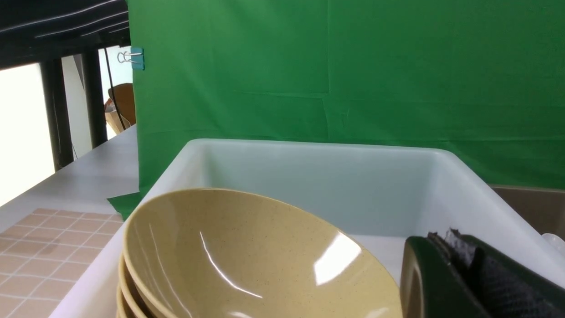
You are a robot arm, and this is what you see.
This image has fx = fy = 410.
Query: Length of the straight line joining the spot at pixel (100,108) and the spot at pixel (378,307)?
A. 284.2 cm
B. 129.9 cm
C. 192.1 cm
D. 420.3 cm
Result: B. 129.9 cm
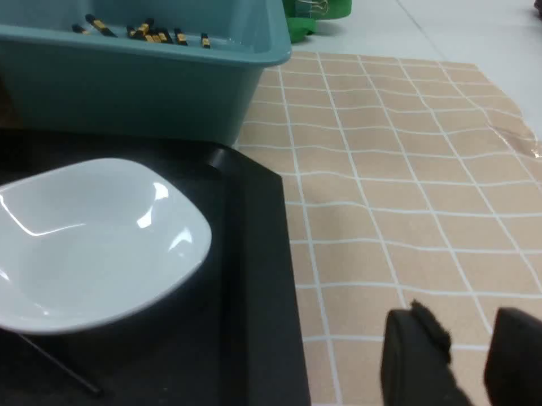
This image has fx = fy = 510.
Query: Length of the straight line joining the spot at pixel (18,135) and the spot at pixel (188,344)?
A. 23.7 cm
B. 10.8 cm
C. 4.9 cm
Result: A. 23.7 cm
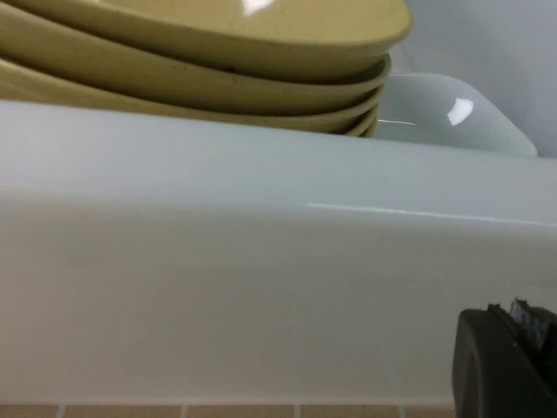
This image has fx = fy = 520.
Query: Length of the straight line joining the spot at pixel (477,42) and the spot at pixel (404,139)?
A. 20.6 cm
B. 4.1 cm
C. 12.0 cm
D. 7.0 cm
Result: C. 12.0 cm
